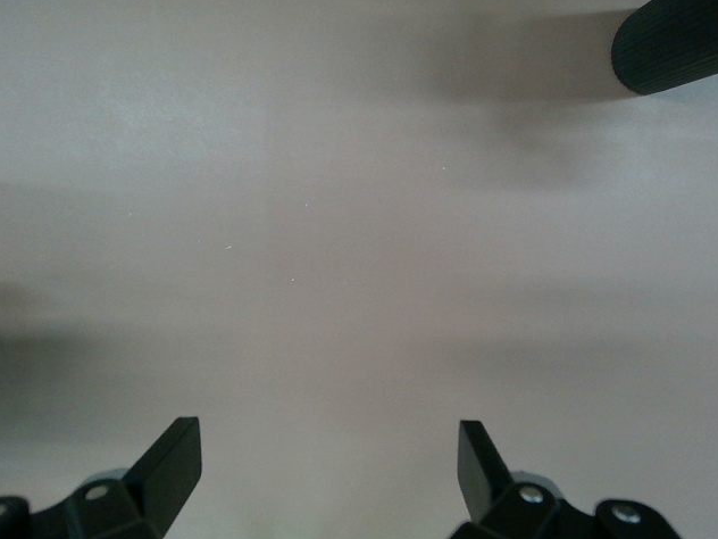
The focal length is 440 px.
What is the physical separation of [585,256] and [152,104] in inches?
22.11

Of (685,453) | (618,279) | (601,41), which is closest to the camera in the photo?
(601,41)

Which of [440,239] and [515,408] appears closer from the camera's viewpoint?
[440,239]

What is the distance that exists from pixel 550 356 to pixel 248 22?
0.554 meters

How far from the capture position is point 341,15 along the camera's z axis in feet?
1.649

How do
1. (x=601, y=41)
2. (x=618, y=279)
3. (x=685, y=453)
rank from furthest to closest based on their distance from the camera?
(x=685, y=453)
(x=618, y=279)
(x=601, y=41)

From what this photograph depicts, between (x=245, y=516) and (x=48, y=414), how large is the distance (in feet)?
1.015

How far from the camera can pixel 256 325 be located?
1.881 feet

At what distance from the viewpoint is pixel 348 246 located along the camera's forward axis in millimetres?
552

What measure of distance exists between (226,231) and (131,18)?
10.46 inches

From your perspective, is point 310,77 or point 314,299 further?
point 314,299

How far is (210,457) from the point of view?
61.1 cm

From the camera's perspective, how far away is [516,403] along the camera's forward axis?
0.582 m

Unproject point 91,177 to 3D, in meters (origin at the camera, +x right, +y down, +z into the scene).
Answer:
(-0.331, -0.113, 0.543)

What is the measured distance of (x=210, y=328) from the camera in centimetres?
57.6

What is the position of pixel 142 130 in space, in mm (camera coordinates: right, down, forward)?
(-262, -169, 532)

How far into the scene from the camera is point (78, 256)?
0.562 meters

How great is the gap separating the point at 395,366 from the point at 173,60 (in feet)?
1.520

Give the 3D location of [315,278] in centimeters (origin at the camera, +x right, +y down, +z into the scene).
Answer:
(-5.5, 1.1, 56.0)

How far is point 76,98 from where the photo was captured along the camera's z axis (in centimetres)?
52.6

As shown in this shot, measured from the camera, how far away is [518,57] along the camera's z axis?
1.661 ft

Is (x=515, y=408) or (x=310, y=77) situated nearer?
(x=310, y=77)

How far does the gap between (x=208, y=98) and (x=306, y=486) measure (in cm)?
52.7
